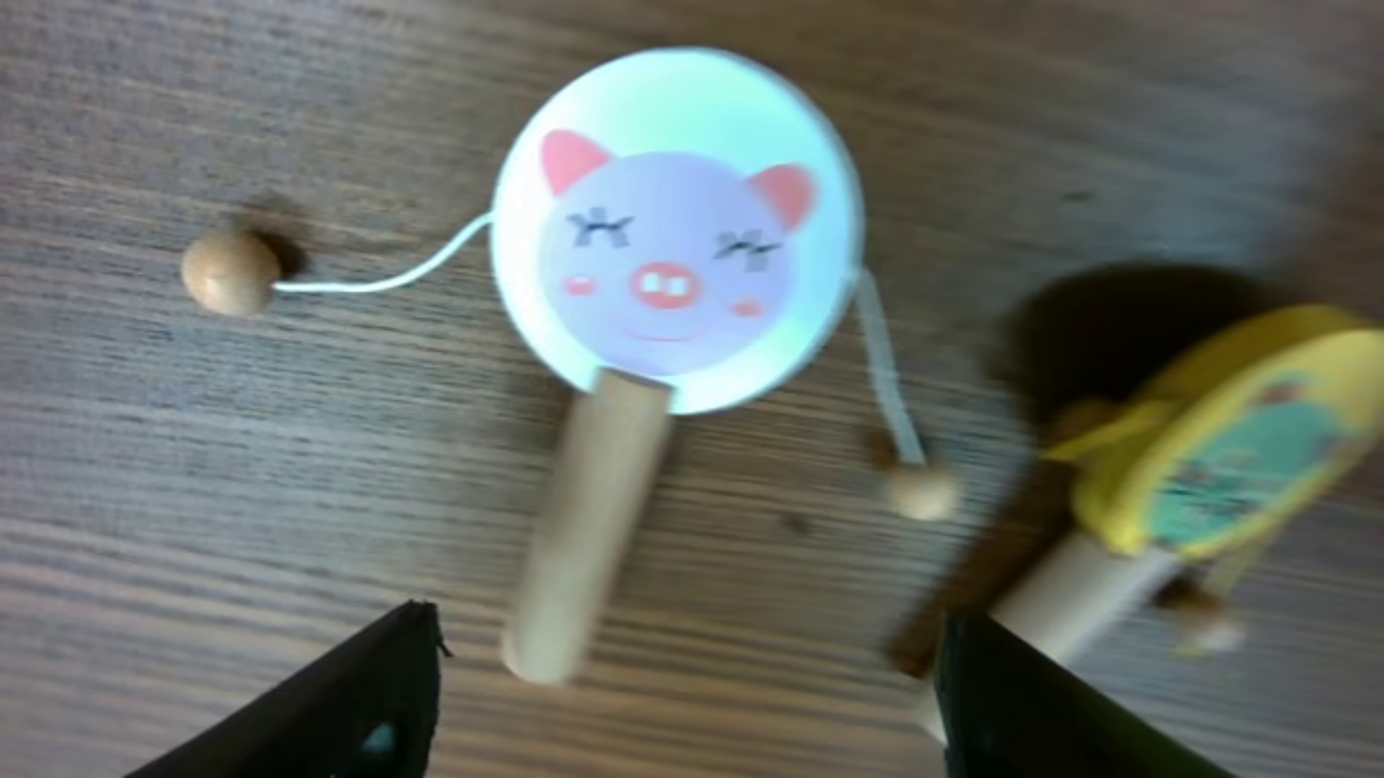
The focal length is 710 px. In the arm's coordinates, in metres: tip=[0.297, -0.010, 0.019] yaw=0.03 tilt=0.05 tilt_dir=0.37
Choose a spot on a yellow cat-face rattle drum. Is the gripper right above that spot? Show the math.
Yellow cat-face rattle drum: pixel (1203, 461)
Where the gripper would land: (680, 492)
Error right in the picture ~ 0.080 m
Error up in the picture ~ 0.017 m
Picture right, in the arm's axes = (cos(yaw), sin(yaw)) = (cos(0.03), sin(0.03)) = (1.000, 0.030)
Picture up, in the arm's axes = (-sin(yaw), cos(yaw)) = (-0.030, 1.000)
Move = error right * picture right + error up * picture up = 0.080 * (1.000, 0.030) + 0.017 * (-0.030, 1.000) = (0.079, 0.019) m
Goal = tip + move = (0.297, -0.010) + (0.079, 0.019) = (0.376, 0.009) m
Length of the move = sqrt(0.079**2 + 0.019**2) = 0.081 m
Lined up (within 0.02 m)? 0.081 >= 0.02, so no
